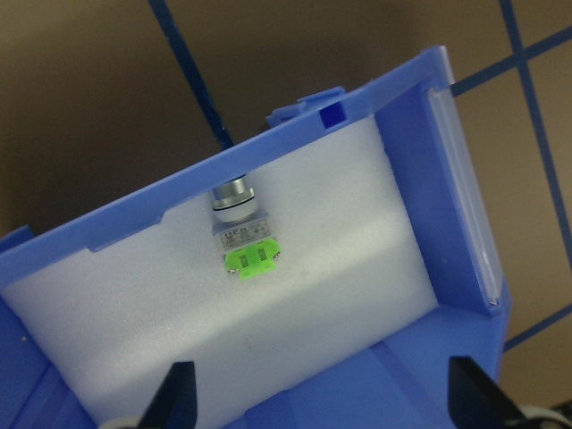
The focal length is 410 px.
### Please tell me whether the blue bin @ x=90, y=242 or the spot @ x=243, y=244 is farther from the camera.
spot @ x=243, y=244

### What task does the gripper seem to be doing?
Picking a small part from a bin

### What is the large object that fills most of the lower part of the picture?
A blue plastic bin

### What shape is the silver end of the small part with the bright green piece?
Round, like a cylinder

